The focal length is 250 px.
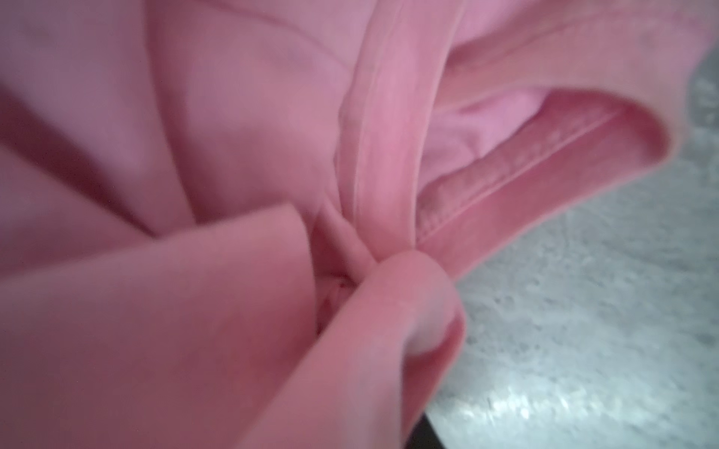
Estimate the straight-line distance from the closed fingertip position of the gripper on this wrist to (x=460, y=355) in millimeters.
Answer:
40

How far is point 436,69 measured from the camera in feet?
0.223

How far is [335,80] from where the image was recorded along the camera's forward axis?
7.5cm

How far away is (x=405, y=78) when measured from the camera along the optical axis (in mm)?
71

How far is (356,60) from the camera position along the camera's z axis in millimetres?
74

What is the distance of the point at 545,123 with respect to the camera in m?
0.070

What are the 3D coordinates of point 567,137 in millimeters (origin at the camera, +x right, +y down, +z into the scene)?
(60, -24, 70)

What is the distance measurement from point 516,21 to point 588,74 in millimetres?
22

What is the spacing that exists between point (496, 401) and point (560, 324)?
3.2cm

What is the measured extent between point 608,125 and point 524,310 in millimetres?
54

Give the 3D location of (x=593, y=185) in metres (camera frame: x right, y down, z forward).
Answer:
(0.067, -0.012, 0.069)

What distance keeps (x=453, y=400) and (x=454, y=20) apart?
11.0cm

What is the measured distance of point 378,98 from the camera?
0.240 ft

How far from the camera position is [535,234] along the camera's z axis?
78 mm

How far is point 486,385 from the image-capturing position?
86mm

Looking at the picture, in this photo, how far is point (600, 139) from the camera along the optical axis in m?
0.068

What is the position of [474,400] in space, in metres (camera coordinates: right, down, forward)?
(0.042, 0.055, 0.087)

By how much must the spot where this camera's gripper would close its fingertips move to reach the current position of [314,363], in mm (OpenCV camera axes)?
(-8, -24, -39)

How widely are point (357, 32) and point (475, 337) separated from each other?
0.318 ft

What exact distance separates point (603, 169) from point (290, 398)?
0.096m
